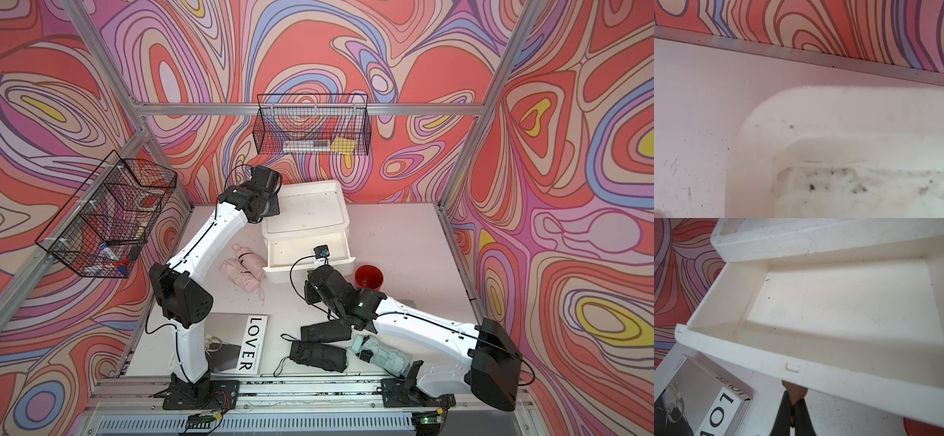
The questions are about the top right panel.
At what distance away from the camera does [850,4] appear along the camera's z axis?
375 mm

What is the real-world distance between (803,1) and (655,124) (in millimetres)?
253

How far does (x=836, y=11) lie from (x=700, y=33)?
211 millimetres

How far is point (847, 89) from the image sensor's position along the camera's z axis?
99 millimetres

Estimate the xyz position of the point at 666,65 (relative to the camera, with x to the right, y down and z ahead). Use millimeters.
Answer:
(-200, -62, 381)

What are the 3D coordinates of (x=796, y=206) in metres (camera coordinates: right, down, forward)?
(-0.001, 0.037, 0.105)

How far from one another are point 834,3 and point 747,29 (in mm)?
129

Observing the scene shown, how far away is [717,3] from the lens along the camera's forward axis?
37.9cm

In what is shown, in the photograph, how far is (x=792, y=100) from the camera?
9.4cm

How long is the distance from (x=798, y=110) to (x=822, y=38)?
0.35 meters

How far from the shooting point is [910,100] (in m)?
0.10

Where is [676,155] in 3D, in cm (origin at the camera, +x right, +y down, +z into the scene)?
(-16.6, 5.8, 33.4)

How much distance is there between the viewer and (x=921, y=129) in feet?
0.32

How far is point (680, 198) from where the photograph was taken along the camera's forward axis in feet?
1.03

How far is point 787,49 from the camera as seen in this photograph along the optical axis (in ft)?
1.45

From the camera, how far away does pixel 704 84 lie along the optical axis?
0.38 meters

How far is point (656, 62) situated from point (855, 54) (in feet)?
1.00
